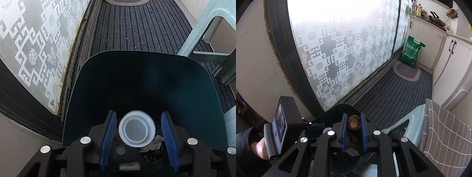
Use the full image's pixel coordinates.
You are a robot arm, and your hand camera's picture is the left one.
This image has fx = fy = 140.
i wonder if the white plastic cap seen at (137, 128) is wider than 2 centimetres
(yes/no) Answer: Yes.
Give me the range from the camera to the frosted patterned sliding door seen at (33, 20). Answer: 17.6 centimetres.
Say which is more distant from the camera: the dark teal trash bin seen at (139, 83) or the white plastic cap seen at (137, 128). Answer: The dark teal trash bin.
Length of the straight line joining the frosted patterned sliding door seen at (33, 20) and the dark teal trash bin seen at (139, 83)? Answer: 25.4 centimetres.
